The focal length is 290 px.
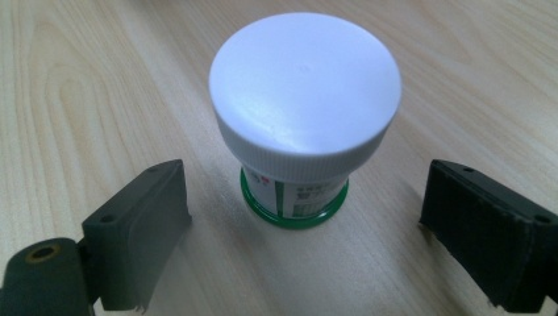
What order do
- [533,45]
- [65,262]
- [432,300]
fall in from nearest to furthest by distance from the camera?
[65,262] < [432,300] < [533,45]

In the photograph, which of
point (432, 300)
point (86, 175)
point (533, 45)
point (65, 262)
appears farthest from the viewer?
point (533, 45)

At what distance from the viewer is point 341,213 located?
104 millimetres

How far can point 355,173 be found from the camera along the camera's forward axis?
0.11 meters

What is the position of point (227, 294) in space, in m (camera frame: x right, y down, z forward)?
(-0.016, 0.044, 0.091)

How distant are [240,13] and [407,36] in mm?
90

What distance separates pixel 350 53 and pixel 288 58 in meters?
0.01

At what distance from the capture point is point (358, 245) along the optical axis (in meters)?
0.10

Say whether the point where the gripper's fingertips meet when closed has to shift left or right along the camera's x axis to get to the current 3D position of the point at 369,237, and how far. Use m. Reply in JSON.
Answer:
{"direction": "right", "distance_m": 0.023}

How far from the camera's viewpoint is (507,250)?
0.198 ft

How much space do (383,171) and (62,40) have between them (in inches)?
6.71

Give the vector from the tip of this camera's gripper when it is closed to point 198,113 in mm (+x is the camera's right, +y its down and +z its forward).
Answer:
(-44, -26, 12)

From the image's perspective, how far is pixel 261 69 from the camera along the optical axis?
61 millimetres

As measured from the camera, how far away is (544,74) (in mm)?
135

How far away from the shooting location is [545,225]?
0.06 meters

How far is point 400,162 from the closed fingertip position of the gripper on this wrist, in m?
0.04

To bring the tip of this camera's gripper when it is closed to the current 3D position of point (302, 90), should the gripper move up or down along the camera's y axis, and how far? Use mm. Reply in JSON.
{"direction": "up", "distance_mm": 20}

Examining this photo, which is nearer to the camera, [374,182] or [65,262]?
[65,262]

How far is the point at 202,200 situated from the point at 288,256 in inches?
1.47

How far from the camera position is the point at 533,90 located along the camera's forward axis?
13.1 centimetres

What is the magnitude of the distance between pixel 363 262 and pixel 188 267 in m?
0.06

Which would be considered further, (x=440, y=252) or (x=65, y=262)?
(x=440, y=252)

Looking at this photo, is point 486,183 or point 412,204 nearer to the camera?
point 486,183

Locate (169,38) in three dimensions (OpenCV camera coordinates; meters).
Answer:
(-0.057, -0.062, 0.148)

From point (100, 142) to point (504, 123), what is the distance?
0.17m

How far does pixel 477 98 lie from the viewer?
0.13 m

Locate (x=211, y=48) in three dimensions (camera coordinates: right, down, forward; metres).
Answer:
(-0.034, -0.055, 0.144)
